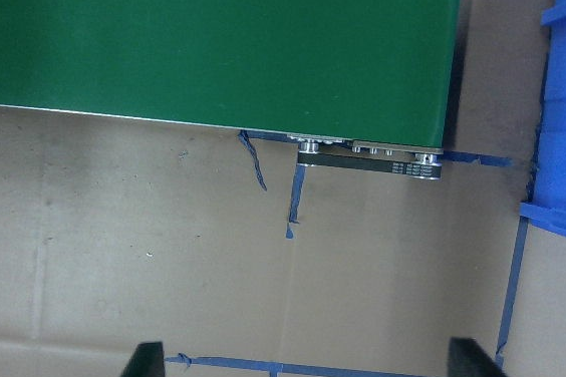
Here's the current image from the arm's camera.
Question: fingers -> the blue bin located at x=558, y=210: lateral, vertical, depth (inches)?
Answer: 9.8 in to the right, 0.1 in up, 10.4 in forward

